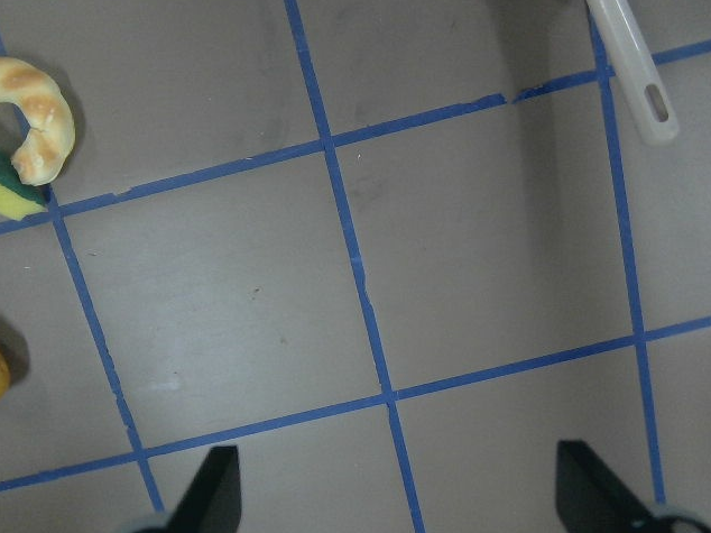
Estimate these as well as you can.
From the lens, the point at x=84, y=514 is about 52 centimetres away.
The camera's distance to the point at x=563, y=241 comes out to 46 centimetres.
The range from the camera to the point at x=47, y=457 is 50 centimetres.
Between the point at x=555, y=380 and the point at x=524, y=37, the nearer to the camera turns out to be the point at x=524, y=37.
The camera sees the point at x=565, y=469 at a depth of 14 centimetres.
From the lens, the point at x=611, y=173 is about 45 centimetres away.
